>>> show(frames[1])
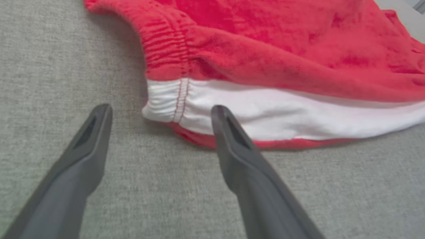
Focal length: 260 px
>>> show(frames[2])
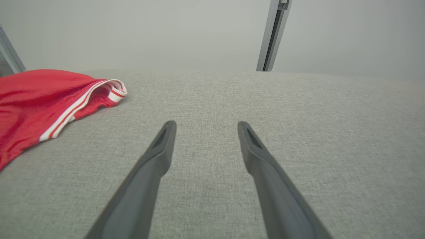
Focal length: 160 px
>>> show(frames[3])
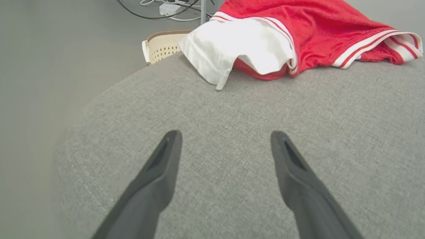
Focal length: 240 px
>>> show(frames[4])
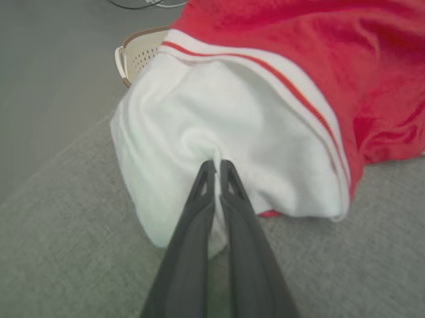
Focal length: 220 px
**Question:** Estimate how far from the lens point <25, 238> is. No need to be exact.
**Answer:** 13 cm.

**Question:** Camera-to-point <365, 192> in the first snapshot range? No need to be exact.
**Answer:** 17 cm.

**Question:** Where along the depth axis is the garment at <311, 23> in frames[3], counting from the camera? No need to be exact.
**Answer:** 27 cm.

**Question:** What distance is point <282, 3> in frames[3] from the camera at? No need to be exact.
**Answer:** 29 cm.

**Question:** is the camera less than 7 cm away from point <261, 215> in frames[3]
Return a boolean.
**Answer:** False

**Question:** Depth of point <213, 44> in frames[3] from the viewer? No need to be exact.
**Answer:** 23 cm.

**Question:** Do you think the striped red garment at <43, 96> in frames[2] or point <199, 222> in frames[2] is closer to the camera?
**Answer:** Point <199, 222> in frames[2].

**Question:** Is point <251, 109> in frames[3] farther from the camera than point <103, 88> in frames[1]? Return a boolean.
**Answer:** True

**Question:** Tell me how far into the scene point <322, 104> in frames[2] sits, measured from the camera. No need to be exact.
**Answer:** 26 cm.

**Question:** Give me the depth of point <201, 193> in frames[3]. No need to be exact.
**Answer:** 16 cm.

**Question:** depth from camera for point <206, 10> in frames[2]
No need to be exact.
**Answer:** 56 cm.

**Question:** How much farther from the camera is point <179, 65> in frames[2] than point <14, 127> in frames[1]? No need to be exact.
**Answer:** 58 cm.

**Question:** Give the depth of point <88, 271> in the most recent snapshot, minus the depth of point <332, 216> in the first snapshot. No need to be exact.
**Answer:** -3 cm.

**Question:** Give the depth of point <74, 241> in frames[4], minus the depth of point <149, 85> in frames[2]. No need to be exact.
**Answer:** -18 cm.

